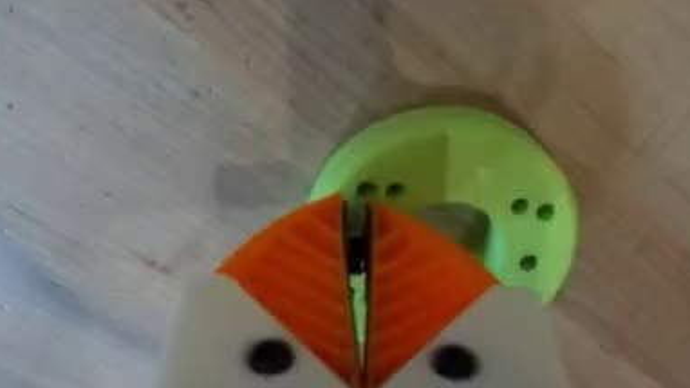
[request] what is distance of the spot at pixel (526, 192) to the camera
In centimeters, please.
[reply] about 19.9 centimeters
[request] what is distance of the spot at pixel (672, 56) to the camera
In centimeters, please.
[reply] about 20.5 centimeters
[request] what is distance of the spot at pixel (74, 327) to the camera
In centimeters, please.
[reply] about 23.7 centimeters
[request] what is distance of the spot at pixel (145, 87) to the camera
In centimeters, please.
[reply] about 19.8 centimeters
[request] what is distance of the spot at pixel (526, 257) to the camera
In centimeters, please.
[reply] about 20.9 centimeters
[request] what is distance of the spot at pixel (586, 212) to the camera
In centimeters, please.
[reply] about 22.9 centimeters
